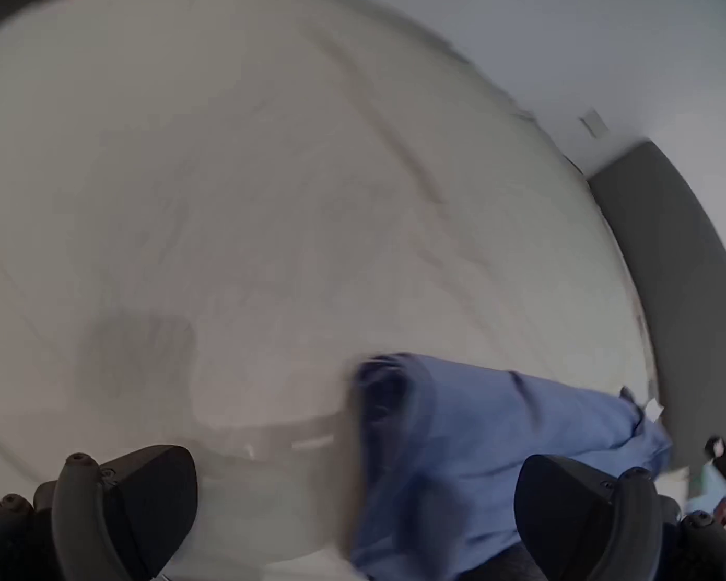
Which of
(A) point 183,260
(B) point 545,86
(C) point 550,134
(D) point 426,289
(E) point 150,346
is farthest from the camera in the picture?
(C) point 550,134

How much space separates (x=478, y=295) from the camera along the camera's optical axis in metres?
0.24

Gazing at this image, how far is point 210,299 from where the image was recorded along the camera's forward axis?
4.89 inches

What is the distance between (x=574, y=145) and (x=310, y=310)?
170.5 cm

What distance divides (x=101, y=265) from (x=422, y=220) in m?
0.22

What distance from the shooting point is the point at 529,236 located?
372mm

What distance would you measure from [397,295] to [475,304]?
81 mm

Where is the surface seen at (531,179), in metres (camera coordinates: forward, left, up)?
(0.542, -0.355, 0.241)

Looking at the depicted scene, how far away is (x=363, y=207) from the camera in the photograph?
20.8 centimetres

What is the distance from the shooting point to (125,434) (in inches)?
3.15

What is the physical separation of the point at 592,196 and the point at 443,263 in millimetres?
1668

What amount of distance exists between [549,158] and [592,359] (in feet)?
2.88

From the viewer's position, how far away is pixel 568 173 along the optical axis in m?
1.07

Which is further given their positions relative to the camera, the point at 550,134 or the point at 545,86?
the point at 550,134

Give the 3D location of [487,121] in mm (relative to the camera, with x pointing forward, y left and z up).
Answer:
(578, -282, 392)

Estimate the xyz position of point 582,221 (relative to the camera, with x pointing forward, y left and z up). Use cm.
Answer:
(71.9, -65.0, 21.8)

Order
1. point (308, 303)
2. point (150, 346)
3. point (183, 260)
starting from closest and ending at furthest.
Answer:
point (150, 346), point (183, 260), point (308, 303)

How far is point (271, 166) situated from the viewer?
182mm

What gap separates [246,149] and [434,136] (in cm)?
26.6

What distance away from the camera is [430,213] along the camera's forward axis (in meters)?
0.25

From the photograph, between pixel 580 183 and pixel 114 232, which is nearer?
pixel 114 232

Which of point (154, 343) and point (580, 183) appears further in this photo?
point (580, 183)

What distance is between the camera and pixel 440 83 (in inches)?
21.35
